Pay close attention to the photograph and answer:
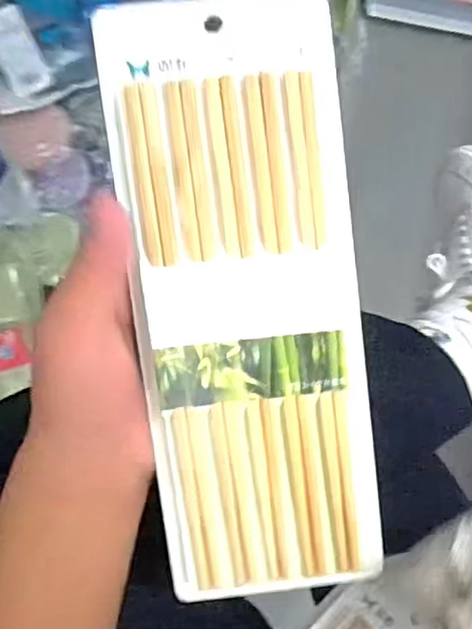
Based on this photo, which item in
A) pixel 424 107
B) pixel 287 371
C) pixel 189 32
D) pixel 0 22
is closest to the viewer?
pixel 287 371

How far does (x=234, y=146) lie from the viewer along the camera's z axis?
293 millimetres

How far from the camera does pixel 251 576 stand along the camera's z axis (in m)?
0.284

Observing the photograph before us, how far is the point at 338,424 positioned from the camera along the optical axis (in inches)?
11.06

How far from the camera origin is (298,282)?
11.26 inches

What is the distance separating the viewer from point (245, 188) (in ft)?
0.956

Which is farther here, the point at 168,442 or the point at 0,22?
the point at 0,22

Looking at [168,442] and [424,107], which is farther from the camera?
[424,107]

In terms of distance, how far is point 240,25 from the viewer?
12.20 inches

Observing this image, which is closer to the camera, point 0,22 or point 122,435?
point 122,435

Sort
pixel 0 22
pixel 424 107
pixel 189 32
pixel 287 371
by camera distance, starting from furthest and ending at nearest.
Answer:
pixel 424 107
pixel 0 22
pixel 189 32
pixel 287 371

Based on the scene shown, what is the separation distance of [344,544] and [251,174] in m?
0.184

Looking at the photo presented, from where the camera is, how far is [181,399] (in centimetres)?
29.0

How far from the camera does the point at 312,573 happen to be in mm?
281

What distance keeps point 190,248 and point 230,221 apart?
2.3 centimetres

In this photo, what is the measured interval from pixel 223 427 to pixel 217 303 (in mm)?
59

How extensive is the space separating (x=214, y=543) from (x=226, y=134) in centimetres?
19.4

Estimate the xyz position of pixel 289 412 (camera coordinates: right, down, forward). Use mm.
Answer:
(26, 49, 284)

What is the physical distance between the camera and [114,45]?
317 mm

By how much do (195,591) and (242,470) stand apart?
2.71 inches

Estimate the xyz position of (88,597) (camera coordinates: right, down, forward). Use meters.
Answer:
(-0.075, 0.146, 0.298)

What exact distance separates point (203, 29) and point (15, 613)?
0.949 feet

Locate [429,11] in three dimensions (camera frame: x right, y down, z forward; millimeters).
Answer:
(365, -542, 1161)
